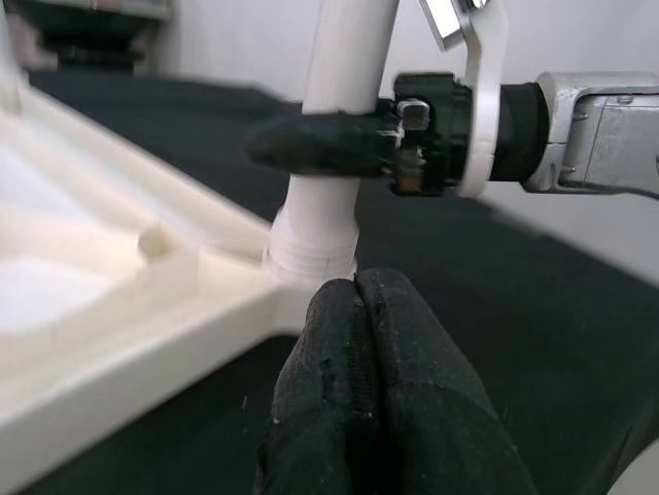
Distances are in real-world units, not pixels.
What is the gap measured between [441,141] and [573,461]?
20.8 centimetres

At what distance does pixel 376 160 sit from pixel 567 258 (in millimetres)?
390

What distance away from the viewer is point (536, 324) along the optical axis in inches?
14.29

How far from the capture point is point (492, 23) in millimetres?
188

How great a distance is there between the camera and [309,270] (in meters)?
0.23

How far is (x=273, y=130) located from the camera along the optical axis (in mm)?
195

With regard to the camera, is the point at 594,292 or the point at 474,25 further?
the point at 594,292

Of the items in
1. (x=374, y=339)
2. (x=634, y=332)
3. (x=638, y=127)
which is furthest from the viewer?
(x=634, y=332)

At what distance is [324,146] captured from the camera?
192 millimetres

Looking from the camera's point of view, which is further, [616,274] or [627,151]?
[616,274]

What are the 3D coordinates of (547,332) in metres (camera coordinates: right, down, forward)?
(0.183, 0.073, 0.356)

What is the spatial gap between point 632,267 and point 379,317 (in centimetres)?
50.6

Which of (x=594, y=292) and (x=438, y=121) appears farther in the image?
(x=594, y=292)

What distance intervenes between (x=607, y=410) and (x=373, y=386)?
311 millimetres

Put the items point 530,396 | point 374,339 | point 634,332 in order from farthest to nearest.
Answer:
point 634,332
point 530,396
point 374,339

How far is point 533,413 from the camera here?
0.28 metres

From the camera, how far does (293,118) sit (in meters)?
0.20

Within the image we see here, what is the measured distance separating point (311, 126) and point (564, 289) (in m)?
0.35

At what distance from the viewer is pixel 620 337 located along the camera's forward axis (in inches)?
14.66

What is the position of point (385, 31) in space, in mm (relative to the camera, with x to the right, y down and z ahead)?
(24, -97, 188)

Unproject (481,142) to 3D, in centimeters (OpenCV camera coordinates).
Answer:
(6.8, -4.8, 19.0)

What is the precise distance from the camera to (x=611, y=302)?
0.42 m

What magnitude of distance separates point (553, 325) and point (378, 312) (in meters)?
0.35
